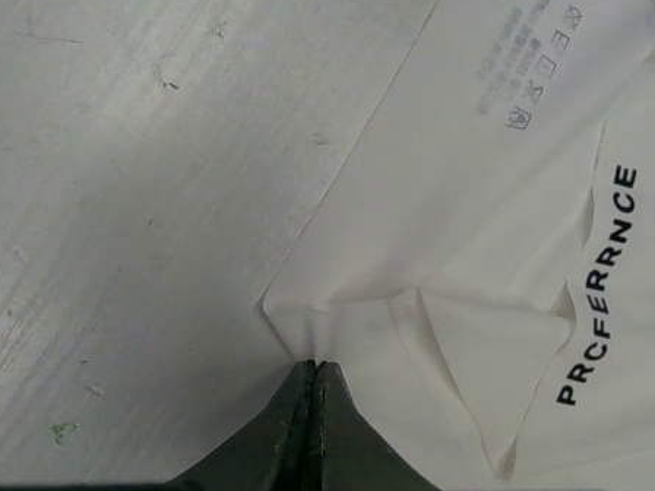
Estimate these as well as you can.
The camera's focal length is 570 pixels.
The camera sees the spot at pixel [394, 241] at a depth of 15.2 cm.
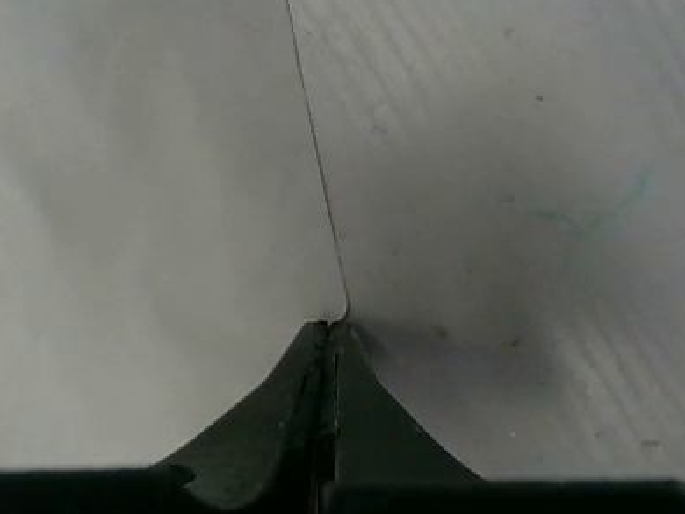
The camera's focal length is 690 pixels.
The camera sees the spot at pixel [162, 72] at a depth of 14.2 cm.
